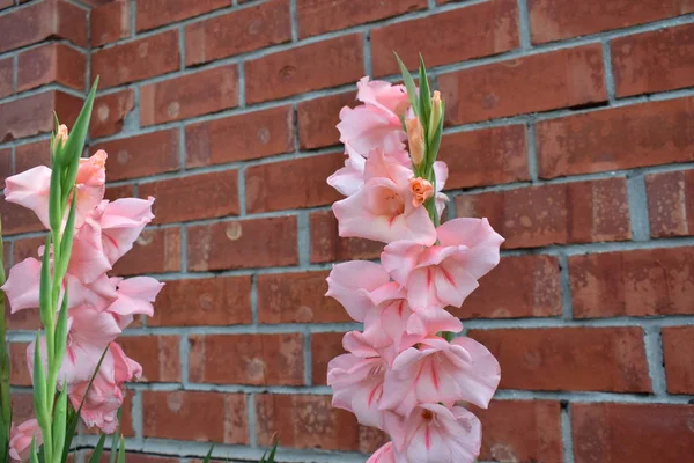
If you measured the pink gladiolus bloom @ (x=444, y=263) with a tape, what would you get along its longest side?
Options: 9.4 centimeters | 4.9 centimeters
9.4 centimeters
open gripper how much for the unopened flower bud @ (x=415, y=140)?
1.2 centimeters.
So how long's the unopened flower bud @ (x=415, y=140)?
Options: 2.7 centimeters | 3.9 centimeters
3.9 centimeters
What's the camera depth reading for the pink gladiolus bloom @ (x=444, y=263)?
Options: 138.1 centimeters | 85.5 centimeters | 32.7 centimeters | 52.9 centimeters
85.5 centimeters
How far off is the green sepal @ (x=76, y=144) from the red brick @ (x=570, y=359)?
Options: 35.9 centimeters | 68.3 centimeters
68.3 centimeters
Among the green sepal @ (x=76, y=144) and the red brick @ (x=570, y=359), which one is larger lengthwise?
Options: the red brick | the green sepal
the red brick
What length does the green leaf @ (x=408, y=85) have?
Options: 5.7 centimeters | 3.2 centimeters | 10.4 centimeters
5.7 centimeters
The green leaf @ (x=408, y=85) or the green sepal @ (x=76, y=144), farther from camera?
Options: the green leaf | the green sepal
the green leaf
